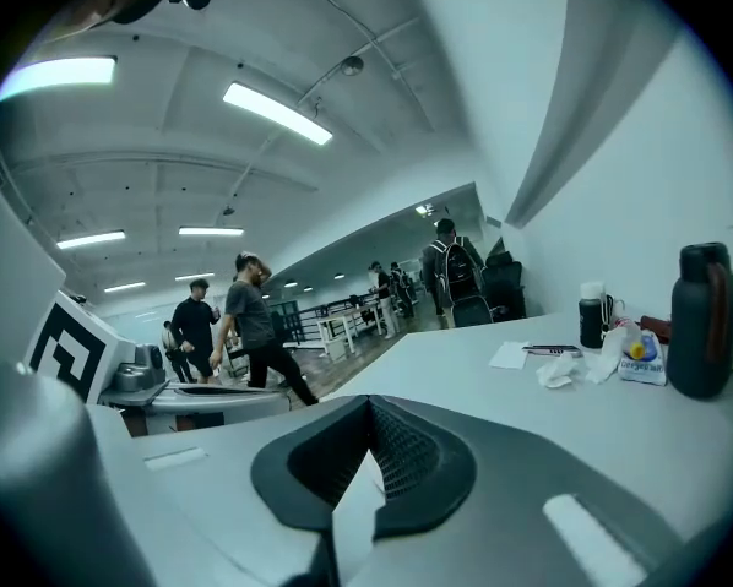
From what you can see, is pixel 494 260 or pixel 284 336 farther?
pixel 284 336

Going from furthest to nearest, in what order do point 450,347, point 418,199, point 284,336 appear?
1. point 284,336
2. point 418,199
3. point 450,347

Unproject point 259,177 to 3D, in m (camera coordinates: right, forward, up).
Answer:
(-1.681, 2.423, 1.836)

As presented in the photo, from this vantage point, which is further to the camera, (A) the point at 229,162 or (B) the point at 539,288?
(A) the point at 229,162

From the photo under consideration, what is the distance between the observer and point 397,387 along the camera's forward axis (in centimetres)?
44.0

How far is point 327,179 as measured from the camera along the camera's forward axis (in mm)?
3101

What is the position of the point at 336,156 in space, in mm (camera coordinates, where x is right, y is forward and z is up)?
(-478, 2535, 2162)

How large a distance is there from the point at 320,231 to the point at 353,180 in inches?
42.84

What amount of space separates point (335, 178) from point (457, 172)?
2063mm

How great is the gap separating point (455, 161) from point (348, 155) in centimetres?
161.7

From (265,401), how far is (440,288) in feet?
5.109

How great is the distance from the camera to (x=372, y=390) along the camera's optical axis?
0.457m

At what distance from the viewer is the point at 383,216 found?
2684mm

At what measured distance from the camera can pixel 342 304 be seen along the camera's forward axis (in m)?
4.207

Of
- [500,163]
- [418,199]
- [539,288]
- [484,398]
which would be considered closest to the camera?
[484,398]

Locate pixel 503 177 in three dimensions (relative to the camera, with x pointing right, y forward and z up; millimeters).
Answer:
(1156, 1219, 1008)

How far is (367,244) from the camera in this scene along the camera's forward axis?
4529 millimetres

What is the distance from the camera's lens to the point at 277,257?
4.117 metres

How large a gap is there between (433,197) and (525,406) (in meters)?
2.640

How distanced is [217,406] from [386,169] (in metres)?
3.180

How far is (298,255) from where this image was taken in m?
3.740

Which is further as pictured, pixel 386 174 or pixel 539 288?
pixel 386 174

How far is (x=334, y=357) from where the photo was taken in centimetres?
292.1
